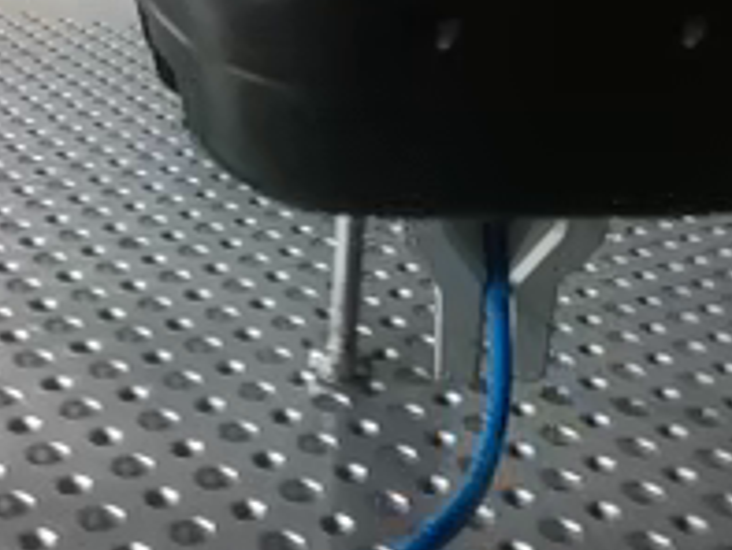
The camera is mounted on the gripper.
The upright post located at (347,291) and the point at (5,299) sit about 0.106 m from each other.
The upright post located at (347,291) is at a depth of 0.301 m.
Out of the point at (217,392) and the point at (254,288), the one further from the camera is the point at (254,288).
